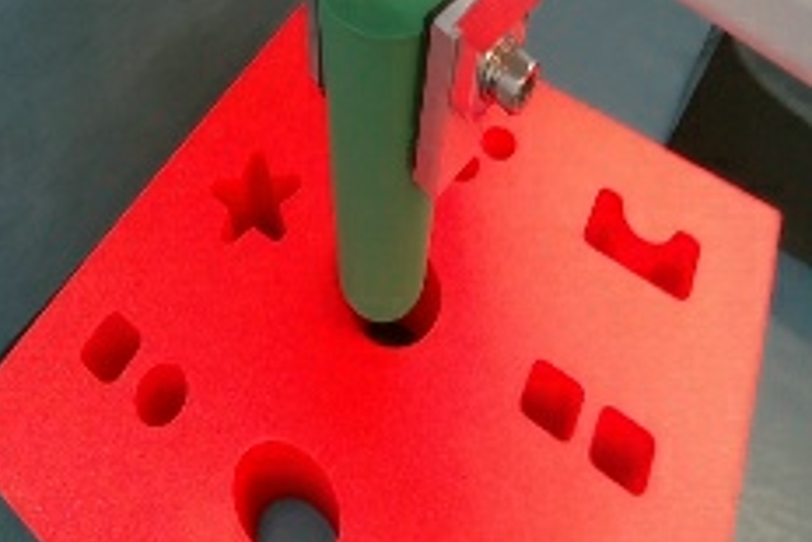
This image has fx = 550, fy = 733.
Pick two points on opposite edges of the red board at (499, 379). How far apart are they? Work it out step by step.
Physical size ≈ 25.3 cm
Edges: (49, 308), (751, 419)
Size in pixels = √((751 − 49)² + (419 − 308)²) = 711 px
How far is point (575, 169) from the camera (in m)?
0.235
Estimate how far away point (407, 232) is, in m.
0.158
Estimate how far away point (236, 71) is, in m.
0.316
